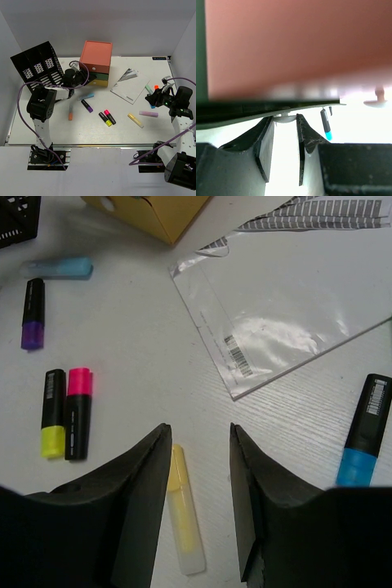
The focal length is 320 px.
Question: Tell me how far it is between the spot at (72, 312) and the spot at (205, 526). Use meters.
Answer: 0.316 meters

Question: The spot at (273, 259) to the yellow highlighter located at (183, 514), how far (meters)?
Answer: 0.283 meters

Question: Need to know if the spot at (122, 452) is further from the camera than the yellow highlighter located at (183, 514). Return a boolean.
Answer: True

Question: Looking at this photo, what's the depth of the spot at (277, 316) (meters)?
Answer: 0.331 meters

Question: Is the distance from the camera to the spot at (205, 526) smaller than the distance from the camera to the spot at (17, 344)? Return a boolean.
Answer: True

